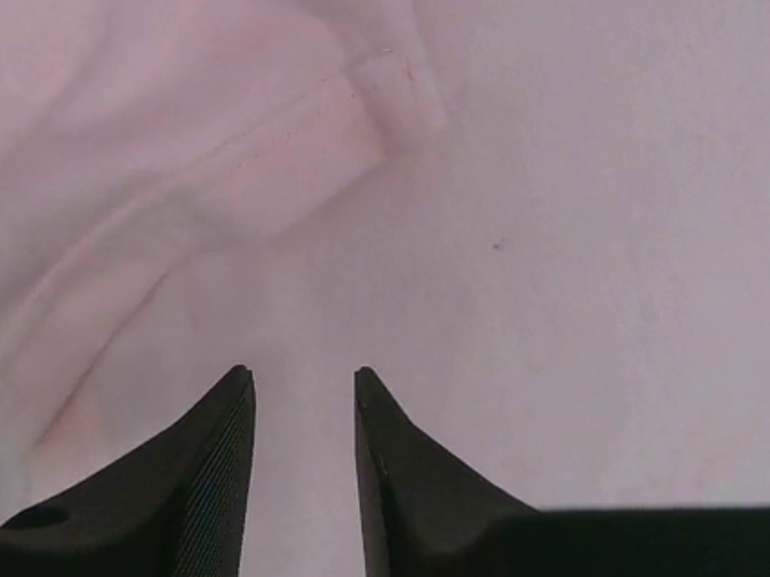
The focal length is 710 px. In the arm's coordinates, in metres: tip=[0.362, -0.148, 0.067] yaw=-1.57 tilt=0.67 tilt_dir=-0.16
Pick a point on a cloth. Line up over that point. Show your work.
Cloth: pixel (625, 289)
Where the gripper would land: (287, 312)
Error right in the picture ~ 0.100 m
Error up in the picture ~ 0.003 m
Picture right, in the arm's axes = (cos(yaw), sin(yaw)) = (cos(-1.57), sin(-1.57)) = (0.001, -1.000)
Picture up, in the arm's axes = (-sin(yaw), cos(yaw)) = (1.000, 0.001)
Move = error right * picture right + error up * picture up = 0.100 * (0.001, -1.000) + 0.003 * (1.000, 0.001) = (0.003, -0.100) m
Goal = tip + move = (0.362, -0.148) + (0.003, -0.100) = (0.365, -0.248) m
Distance to move = sqrt(0.003**2 + (-0.100)**2) = 0.100 m
Lined up before the move (within 0.02 m)? 0.100 >= 0.02, so no
